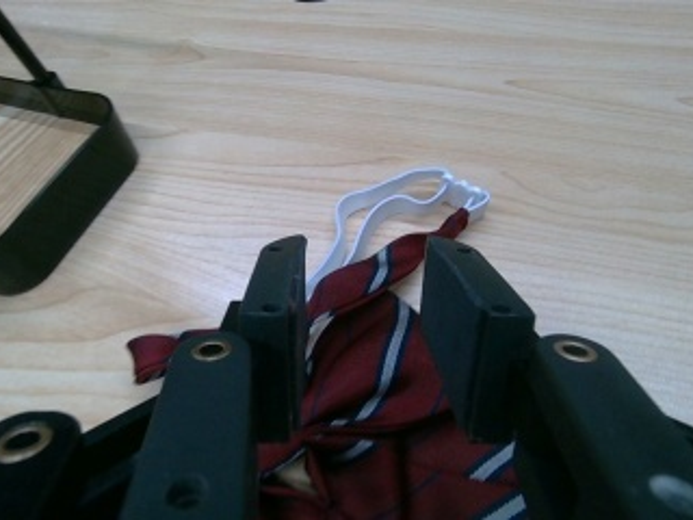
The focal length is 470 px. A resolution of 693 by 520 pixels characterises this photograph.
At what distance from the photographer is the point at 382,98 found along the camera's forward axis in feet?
0.788

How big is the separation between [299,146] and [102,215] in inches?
3.86

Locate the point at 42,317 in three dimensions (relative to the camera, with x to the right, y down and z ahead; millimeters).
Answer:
(-125, 23, 186)

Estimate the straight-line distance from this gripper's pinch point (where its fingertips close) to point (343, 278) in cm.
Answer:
4.6

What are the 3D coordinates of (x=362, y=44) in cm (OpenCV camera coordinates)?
(0.9, -12.3, 26.8)

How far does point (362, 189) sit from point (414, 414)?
103mm

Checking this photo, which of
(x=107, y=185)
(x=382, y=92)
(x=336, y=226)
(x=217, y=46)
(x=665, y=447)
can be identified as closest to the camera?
(x=665, y=447)

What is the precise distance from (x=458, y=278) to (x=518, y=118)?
0.548 ft

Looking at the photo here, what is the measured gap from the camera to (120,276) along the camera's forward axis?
194mm

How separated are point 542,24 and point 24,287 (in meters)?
0.290

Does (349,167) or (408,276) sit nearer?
(408,276)

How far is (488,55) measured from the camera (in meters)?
0.252

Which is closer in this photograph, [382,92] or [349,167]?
[349,167]

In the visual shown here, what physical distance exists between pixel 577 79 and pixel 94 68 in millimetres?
275

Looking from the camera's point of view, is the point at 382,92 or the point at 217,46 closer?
the point at 382,92

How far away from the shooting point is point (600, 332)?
164mm

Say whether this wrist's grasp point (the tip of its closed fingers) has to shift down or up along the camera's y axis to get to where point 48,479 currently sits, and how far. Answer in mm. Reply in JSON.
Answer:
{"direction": "down", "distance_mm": 18}

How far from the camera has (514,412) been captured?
0.077 meters

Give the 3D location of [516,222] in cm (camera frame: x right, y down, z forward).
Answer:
(6.8, -1.5, 19.2)

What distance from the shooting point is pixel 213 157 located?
229 millimetres

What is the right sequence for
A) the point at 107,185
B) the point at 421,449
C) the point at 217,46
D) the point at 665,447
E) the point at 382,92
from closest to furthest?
the point at 665,447 < the point at 421,449 < the point at 107,185 < the point at 382,92 < the point at 217,46

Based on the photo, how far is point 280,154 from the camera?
225 mm

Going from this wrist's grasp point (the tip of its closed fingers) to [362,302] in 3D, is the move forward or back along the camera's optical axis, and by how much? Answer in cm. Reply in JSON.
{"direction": "forward", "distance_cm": 4.9}

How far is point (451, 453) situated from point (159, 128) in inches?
8.25

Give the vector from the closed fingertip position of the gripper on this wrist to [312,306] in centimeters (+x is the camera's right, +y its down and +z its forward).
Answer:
(-1.5, 0.9, 4.5)

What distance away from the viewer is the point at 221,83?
0.856 feet

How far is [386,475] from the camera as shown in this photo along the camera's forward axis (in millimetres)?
136
